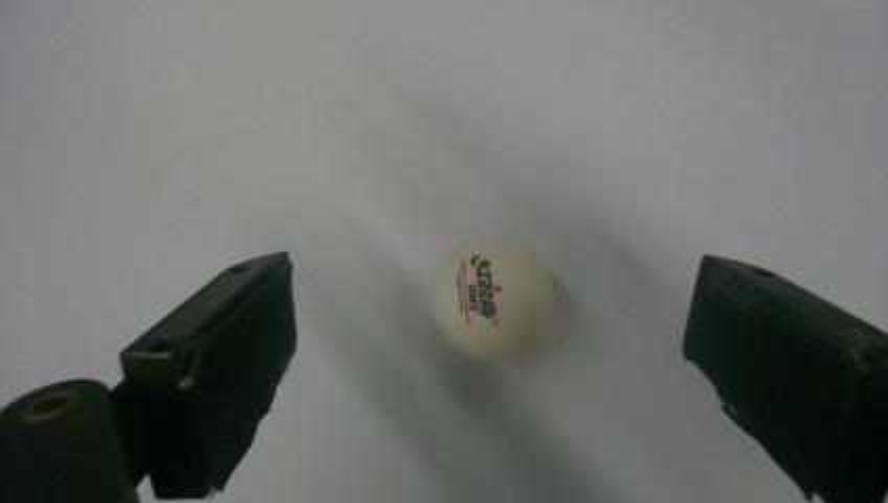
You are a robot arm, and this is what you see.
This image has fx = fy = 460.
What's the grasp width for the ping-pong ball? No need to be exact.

Approximately 4 cm

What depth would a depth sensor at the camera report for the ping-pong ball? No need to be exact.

Approximately 13 cm

